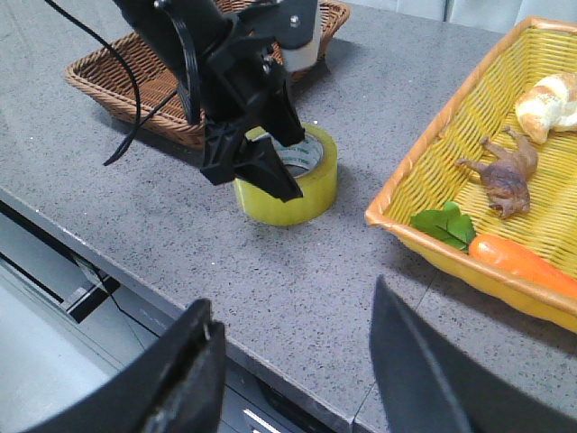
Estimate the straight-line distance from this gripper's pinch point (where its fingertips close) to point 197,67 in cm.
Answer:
23.9

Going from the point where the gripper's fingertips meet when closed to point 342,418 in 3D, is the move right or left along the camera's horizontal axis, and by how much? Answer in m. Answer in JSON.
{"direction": "right", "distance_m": 0.036}

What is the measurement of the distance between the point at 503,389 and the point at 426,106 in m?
0.544

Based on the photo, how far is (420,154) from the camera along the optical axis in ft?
1.350

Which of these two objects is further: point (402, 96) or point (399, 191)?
point (402, 96)

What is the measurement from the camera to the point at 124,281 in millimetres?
430

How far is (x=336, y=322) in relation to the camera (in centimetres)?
36.5

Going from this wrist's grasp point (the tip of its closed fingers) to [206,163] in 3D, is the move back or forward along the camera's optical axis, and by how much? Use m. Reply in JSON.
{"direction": "forward", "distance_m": 0.213}

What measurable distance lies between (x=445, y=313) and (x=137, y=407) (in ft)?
1.111

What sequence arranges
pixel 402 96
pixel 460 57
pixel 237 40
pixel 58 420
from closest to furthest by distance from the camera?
1. pixel 58 420
2. pixel 237 40
3. pixel 402 96
4. pixel 460 57

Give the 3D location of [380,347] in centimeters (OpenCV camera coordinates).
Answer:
(2.0, 3.0, 9.4)

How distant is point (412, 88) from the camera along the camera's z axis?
60.3 centimetres

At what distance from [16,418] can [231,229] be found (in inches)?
43.03

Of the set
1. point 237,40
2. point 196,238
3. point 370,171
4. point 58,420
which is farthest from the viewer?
point 370,171

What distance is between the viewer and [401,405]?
80 millimetres

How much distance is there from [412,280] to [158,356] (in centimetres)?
33.5

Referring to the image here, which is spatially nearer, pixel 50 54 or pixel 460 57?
pixel 460 57

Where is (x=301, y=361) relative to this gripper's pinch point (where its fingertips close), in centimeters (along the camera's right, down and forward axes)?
(0.9, 8.8, 22.7)

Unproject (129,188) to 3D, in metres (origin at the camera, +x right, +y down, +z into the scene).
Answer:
(-0.176, -0.020, 0.500)

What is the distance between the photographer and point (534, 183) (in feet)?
1.482

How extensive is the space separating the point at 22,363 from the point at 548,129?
1.390 metres

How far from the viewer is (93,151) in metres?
0.552

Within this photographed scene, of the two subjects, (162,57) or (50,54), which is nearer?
(162,57)

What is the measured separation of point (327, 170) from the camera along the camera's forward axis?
0.427m

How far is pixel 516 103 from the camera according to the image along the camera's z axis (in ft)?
1.612

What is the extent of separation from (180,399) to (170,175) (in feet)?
1.504

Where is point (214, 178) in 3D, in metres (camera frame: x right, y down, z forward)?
(-0.054, -0.021, 0.335)
